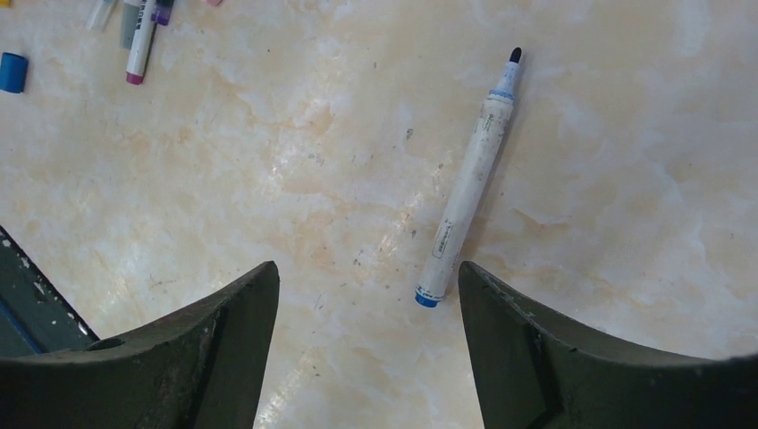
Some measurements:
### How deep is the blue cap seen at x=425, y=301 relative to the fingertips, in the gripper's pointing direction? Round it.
0.02 m

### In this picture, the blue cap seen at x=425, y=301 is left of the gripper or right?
right

